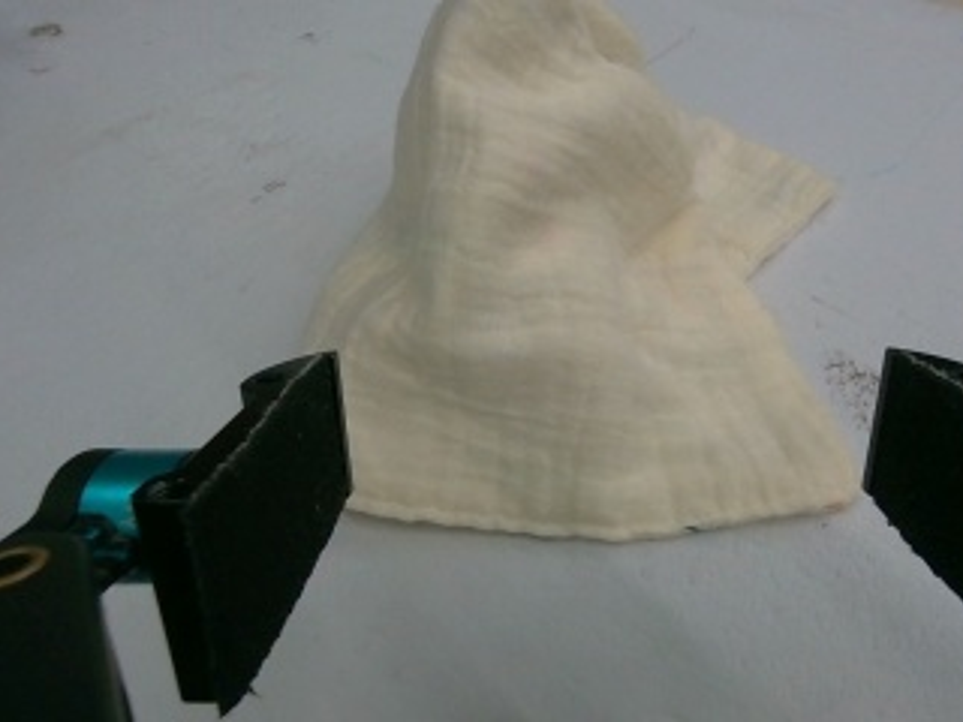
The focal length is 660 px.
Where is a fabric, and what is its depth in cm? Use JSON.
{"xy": [579, 401], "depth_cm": 16.4}
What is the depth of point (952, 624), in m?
0.141
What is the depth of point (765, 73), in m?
0.311
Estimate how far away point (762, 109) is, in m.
0.289
